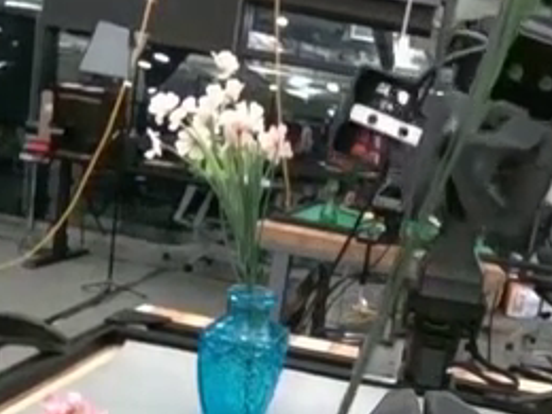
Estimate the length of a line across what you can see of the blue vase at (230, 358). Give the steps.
True span ~ 7.4 cm
Edges: (198, 355), (280, 365)
Span in pixels = sqrt((280 - 198)**2 + (365 - 355)**2) = 83 px
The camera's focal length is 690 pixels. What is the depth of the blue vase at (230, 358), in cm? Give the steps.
Distance from the camera = focal length * true span / span in pixels = 690 * 7.4 / 83 = 61.5 cm
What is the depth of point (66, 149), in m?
4.187
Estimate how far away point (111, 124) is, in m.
4.140
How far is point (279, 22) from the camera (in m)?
4.636
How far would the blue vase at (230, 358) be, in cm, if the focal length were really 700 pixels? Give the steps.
Distance from the camera = focal length * true span / span in pixels = 700 * 7.4 / 83 = 62.4 cm
